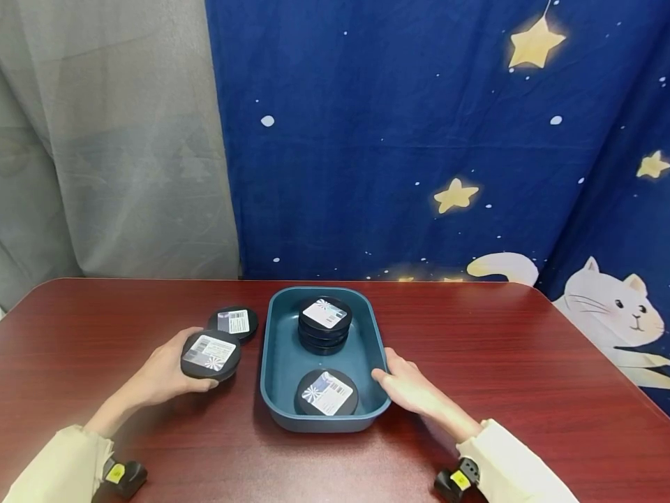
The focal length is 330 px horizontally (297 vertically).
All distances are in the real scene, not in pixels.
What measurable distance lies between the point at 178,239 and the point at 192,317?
0.157m

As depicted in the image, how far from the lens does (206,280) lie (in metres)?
0.638

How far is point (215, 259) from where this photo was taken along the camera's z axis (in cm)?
60.1

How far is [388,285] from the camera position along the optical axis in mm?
699

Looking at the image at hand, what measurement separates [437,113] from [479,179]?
0.158 metres

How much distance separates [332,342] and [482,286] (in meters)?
0.393

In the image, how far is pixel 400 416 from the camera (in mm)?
442

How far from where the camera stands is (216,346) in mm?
431

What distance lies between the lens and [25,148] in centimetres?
53.3

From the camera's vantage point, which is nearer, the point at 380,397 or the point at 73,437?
the point at 73,437

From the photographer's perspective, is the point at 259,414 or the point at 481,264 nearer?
the point at 259,414

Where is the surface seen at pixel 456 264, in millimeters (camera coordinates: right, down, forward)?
(242, 30, 685)

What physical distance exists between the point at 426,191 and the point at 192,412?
506mm

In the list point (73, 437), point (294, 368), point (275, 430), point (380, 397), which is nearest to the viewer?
point (73, 437)

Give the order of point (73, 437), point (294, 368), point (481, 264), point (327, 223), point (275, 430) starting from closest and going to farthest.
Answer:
1. point (73, 437)
2. point (275, 430)
3. point (294, 368)
4. point (327, 223)
5. point (481, 264)

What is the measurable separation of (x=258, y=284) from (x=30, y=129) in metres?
0.488

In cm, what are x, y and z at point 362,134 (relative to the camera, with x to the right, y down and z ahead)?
(4.0, -19.5, 50.0)

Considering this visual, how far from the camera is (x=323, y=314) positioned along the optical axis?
0.496m

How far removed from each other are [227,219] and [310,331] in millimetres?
249

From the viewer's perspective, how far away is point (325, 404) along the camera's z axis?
1.376 feet

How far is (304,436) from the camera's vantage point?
40.5 centimetres

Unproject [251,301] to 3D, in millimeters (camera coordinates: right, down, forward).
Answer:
(-152, 99, 583)

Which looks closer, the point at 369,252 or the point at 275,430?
the point at 275,430
